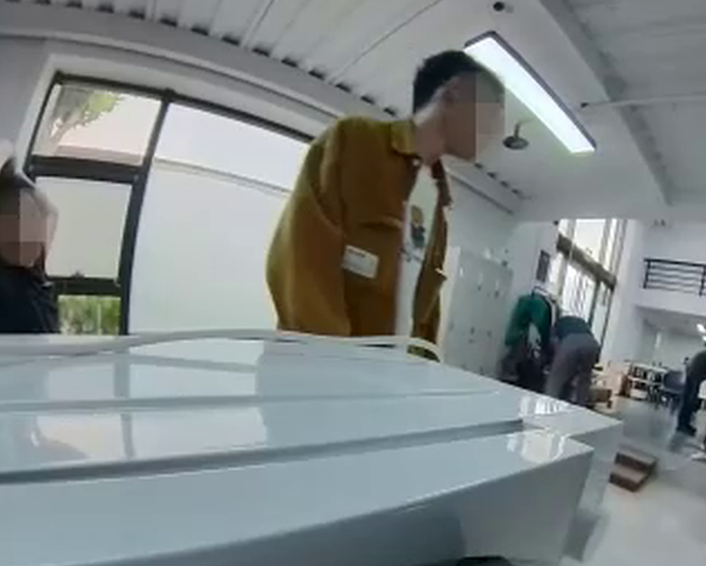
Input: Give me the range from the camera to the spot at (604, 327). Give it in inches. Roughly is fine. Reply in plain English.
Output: The z-distance from the camera to the spot at (604, 327) is 186 inches.
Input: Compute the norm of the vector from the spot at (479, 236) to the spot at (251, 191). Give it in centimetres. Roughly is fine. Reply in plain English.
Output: Going straight from the spot at (479, 236) to the spot at (251, 191) covers 256 centimetres.
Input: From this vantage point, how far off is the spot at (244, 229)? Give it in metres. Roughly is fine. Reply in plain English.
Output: The camera is separated from the spot at (244, 229) by 3.27 metres.
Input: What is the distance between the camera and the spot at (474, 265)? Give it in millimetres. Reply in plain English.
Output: In this image, the depth of the spot at (474, 265) is roughly 3506 millimetres.
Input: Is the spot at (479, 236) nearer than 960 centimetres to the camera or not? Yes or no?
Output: yes
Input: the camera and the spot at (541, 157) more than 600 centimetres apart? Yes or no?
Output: no
